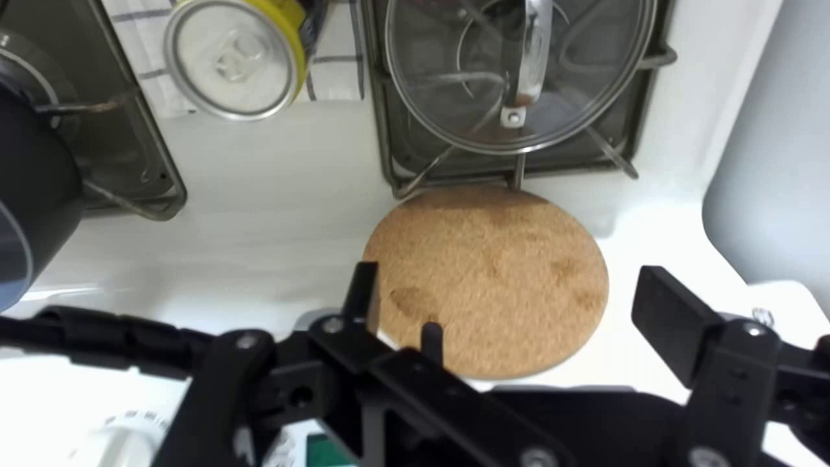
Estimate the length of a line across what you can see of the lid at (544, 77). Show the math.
Real size ≈ 17.2 cm
Edges: (392, 77), (632, 77)
Size in the image = 632 - 392 = 240 px
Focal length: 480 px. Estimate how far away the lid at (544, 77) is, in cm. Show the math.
Distance from the camera = focal length × real size / size in the image = 480 × 17.2 / 240 = 34.4 cm
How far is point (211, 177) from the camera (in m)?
0.401
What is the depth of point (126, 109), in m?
0.358
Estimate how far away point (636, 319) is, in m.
0.162
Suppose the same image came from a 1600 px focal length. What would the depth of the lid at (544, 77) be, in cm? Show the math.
Distance from the camera = focal length × real size / size in the image = 1600 × 17.2 / 240 = 114.7 cm
